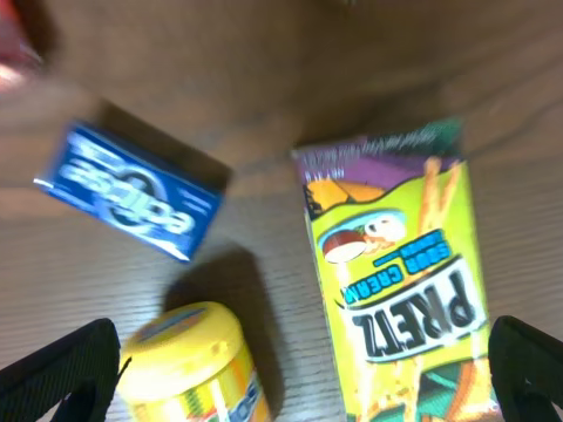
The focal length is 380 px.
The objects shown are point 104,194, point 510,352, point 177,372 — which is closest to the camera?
point 510,352

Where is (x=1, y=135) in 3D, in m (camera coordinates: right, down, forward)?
(-0.146, -0.040, 0.203)

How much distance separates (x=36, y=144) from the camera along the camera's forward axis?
0.20 m

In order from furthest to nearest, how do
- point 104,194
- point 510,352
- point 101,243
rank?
point 101,243
point 104,194
point 510,352

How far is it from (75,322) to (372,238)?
0.552ft

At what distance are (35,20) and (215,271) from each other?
0.16m

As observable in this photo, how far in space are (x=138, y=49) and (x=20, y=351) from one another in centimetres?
17.8

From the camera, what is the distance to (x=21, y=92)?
0.20m

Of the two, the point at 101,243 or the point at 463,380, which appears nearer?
the point at 463,380

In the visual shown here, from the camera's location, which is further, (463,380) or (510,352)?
(463,380)

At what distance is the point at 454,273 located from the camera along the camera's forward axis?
0.561ft

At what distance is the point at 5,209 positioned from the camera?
208 millimetres

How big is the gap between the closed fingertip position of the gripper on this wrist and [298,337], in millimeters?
123

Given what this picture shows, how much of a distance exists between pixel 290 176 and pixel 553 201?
0.14 meters

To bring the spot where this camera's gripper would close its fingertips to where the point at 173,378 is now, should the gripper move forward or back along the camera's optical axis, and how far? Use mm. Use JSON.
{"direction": "forward", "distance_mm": 65}

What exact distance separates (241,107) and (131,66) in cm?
5.9

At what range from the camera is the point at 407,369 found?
179mm

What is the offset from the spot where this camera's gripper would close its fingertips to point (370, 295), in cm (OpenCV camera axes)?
(3.7, 0.5, 7.9)

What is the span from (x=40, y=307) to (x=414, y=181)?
0.21 metres

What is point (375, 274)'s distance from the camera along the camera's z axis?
0.565 ft

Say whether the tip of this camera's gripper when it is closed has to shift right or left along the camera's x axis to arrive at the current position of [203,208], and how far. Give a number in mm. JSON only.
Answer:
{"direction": "left", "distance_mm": 41}

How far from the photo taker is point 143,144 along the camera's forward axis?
0.20 m

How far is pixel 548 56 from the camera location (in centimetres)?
19.0

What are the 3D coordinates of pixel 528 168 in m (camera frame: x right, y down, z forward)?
(0.132, -0.023, 0.197)

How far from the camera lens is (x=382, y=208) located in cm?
16.9

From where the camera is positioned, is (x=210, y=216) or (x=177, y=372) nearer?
(x=177, y=372)

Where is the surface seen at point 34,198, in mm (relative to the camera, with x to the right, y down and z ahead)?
(-131, -7, 206)
